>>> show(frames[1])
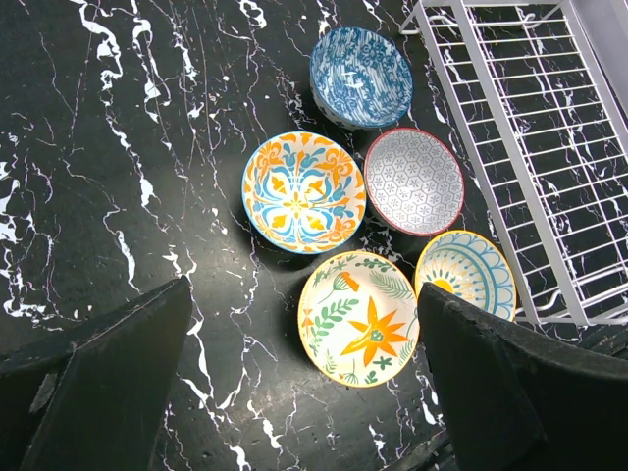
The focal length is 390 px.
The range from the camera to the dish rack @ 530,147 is 53.1 centimeters.
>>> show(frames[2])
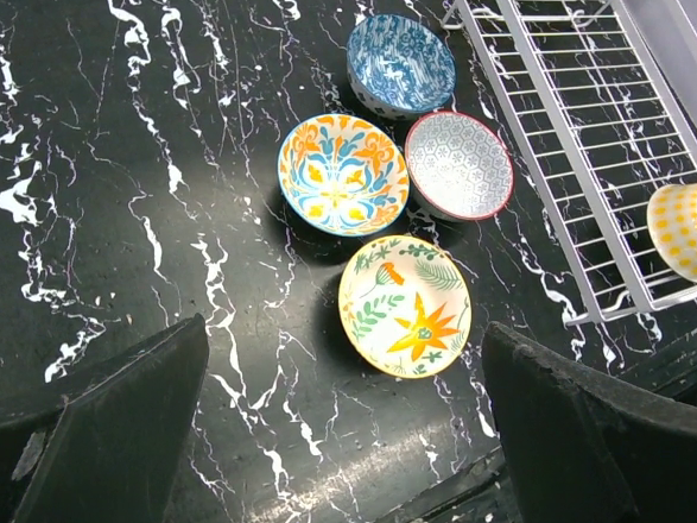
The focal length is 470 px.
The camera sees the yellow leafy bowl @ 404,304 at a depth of 44.1 centimeters.
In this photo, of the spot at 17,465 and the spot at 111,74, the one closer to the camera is the spot at 17,465.
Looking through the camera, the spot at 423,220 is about 48.8 centimeters away.
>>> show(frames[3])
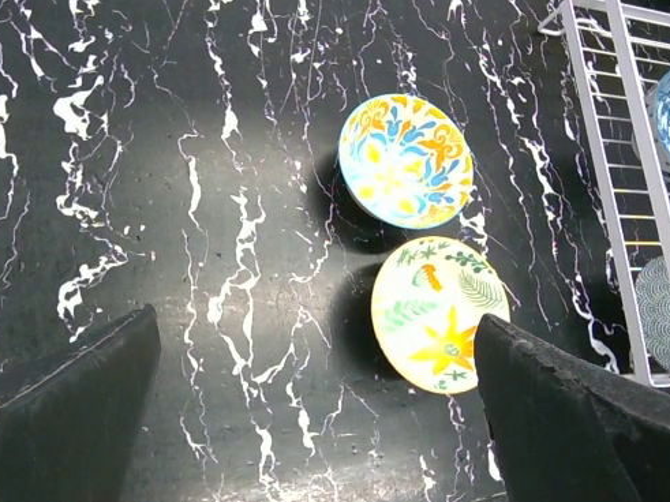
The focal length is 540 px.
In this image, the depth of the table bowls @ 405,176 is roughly 49.1 centimeters.
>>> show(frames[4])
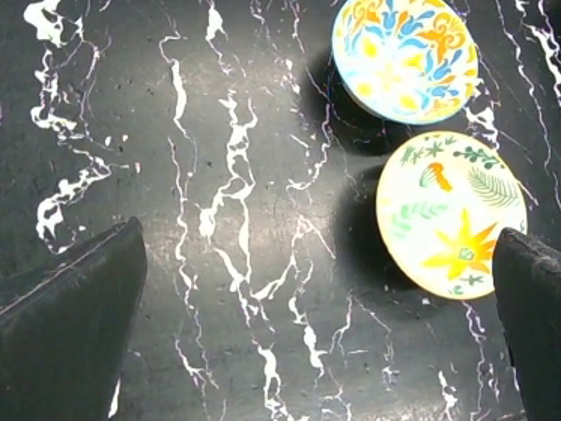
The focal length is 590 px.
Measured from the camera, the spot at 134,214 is 42.3 centimeters away.
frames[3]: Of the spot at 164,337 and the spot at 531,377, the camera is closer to the spot at 531,377.
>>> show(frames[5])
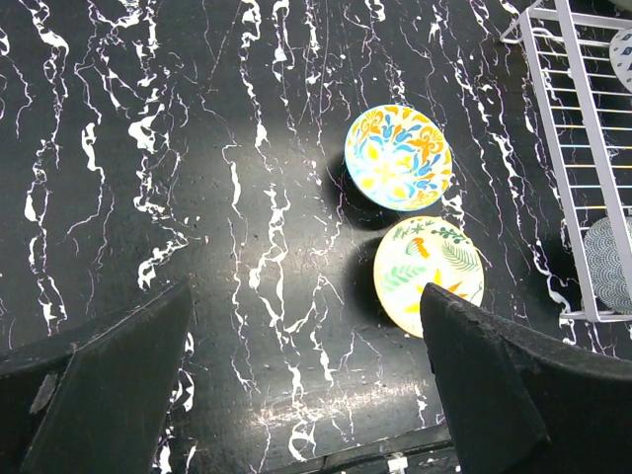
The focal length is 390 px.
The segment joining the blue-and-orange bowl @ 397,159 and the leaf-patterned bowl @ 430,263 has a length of 12.7 centimeters.
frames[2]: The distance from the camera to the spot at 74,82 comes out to 42.4 centimeters.
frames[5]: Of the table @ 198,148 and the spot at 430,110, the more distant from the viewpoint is the spot at 430,110.
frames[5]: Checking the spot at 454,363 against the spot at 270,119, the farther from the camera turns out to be the spot at 270,119.
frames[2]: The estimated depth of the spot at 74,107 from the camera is 41.7 centimeters.
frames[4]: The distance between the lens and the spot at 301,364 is 42.7 centimeters.
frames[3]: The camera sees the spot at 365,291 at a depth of 46.2 centimeters.
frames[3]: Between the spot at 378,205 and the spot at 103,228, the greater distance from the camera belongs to the spot at 378,205.
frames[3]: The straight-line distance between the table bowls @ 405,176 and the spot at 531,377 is 39.1 centimeters.
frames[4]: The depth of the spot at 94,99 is 43.4 centimeters.
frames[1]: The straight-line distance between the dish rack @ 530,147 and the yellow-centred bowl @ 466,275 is 23.1 centimeters.
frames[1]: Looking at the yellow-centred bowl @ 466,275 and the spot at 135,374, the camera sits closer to the spot at 135,374.
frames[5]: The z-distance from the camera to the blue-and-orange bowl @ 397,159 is 45.5 centimeters.
